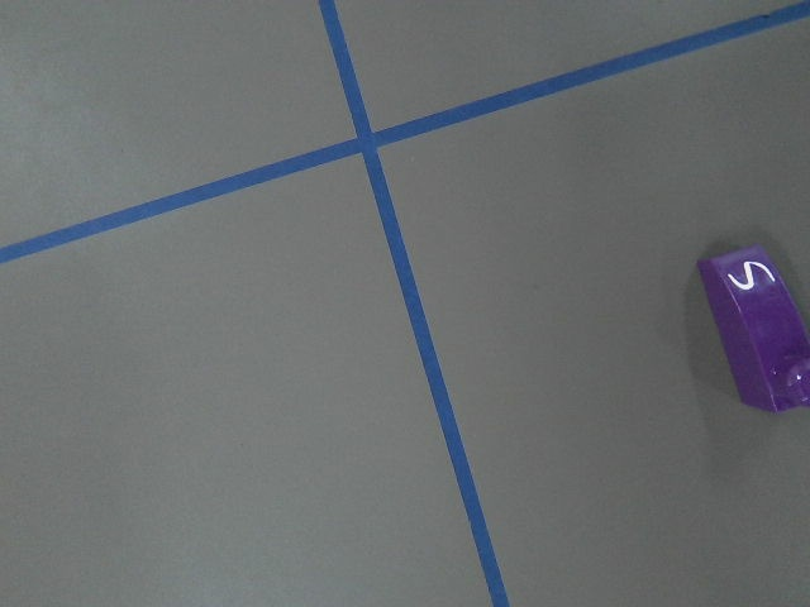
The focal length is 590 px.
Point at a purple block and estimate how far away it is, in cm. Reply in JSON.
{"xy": [763, 334], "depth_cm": 34.3}
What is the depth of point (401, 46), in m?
0.384
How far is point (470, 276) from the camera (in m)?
0.381
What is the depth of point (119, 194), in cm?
39.4
